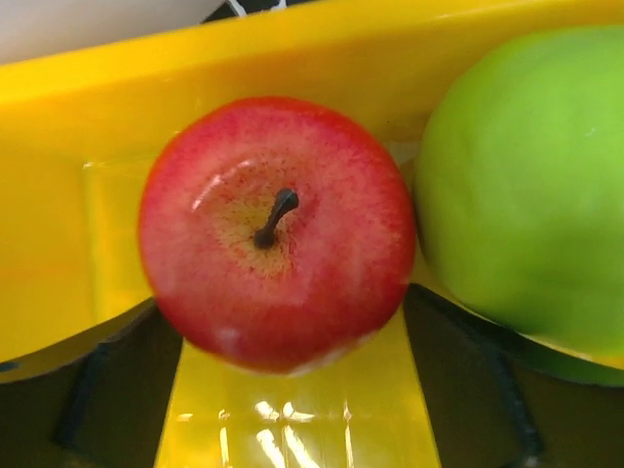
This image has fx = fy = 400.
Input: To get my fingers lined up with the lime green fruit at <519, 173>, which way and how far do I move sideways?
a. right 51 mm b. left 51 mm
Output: a. right 51 mm
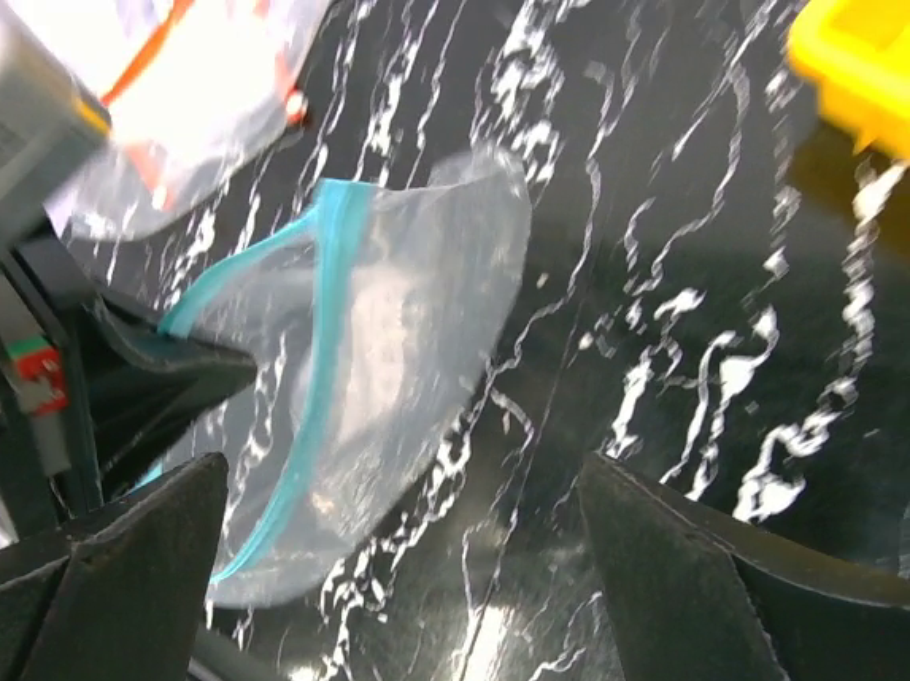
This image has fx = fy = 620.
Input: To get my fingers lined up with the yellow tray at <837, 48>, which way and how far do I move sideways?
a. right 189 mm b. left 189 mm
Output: a. right 189 mm
